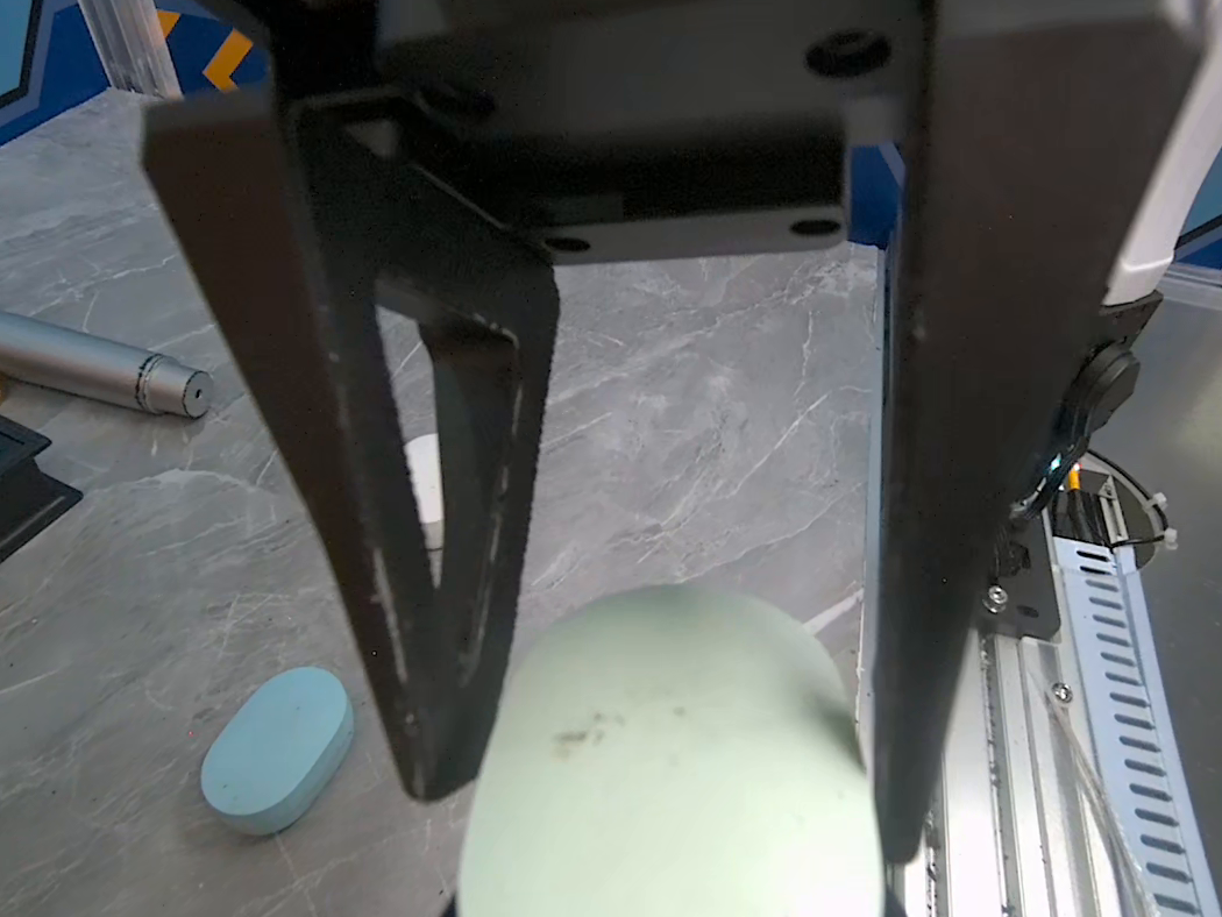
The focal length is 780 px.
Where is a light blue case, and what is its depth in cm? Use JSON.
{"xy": [281, 748], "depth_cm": 30.0}
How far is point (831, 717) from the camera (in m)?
0.086
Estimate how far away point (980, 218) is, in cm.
6.2
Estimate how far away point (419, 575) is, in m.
0.095
